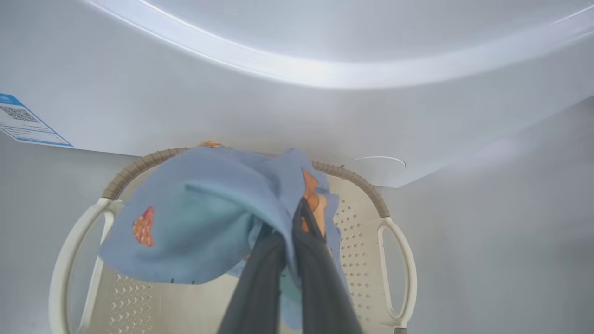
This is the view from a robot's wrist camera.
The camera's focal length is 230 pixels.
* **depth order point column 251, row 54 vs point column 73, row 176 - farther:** point column 73, row 176
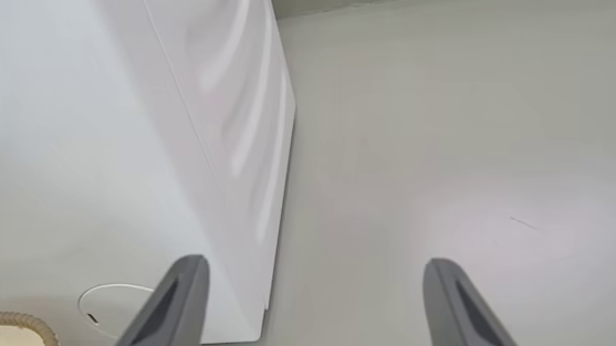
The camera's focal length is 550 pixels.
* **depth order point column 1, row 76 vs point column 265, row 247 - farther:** point column 265, row 247
